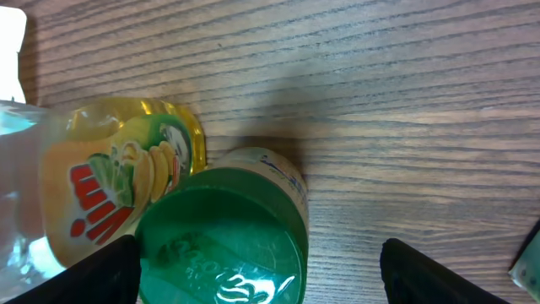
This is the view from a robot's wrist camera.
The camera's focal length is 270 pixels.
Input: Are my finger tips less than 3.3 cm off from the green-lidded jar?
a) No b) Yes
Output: b
